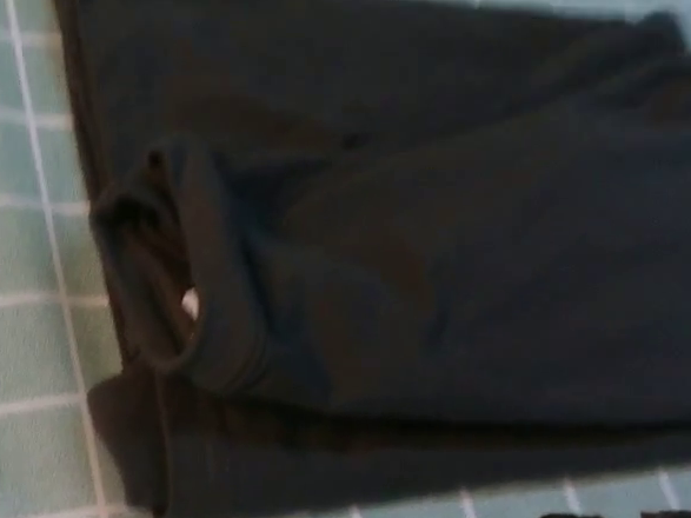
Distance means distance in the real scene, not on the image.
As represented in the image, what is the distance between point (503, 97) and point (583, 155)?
55mm

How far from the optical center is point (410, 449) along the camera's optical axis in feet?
1.232

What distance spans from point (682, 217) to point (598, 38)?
106 millimetres

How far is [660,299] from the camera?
0.449 m

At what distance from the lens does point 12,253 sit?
0.373 metres

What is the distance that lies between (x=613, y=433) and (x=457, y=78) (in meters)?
0.174

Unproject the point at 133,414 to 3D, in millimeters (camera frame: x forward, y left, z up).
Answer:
(335, 68, -50)

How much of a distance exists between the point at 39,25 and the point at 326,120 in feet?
0.406

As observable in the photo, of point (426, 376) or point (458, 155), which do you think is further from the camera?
point (458, 155)

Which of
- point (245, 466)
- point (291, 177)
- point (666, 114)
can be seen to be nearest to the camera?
point (245, 466)

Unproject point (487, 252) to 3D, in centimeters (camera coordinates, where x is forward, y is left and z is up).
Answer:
(41.1, -5.3, 0.2)

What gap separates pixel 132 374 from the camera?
34.1 centimetres

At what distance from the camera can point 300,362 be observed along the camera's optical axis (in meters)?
0.340

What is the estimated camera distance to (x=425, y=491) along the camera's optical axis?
15.45 inches

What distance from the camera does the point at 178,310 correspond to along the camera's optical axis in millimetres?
347

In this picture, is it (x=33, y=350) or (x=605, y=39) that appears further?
(x=605, y=39)

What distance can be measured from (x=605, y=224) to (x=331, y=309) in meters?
0.144

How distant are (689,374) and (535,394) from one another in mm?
80

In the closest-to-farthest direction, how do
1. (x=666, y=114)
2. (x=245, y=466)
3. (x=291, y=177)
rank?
1. (x=245, y=466)
2. (x=291, y=177)
3. (x=666, y=114)

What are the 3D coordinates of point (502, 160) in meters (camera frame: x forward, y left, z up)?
(0.444, -0.062, 0.039)

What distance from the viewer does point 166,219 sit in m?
0.356

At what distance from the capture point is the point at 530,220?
1.411 ft
